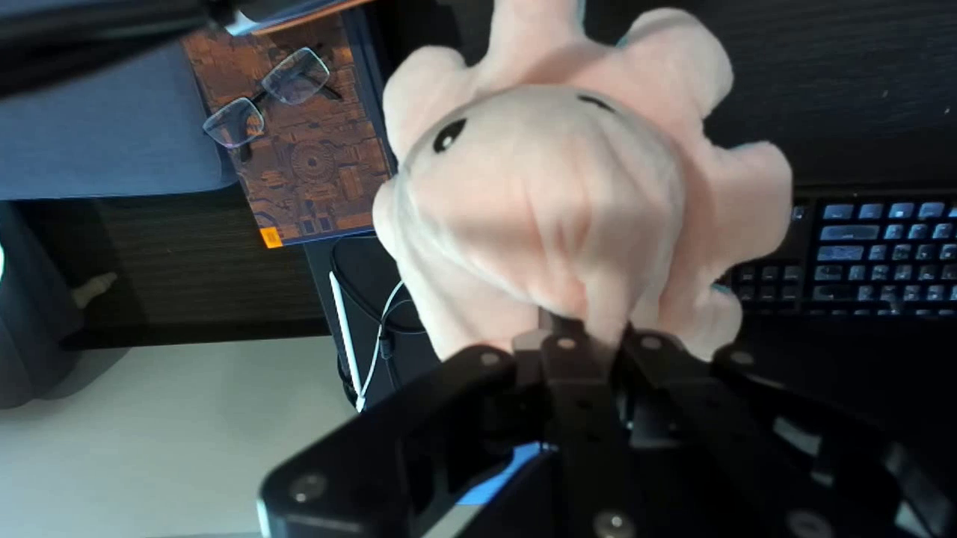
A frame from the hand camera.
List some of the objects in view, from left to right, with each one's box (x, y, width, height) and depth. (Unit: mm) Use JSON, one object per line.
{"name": "gray chair", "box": [0, 0, 237, 408], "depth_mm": 819}
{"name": "brown book", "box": [183, 14, 207, 233], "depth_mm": 480}
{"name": "eyeglasses", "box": [203, 47, 139, 102], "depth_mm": 441}
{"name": "black cable", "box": [330, 235, 95, 100], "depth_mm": 572}
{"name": "black cable", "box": [379, 299, 34, 91], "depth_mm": 593}
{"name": "black keyboard", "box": [721, 192, 236, 124], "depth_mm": 479}

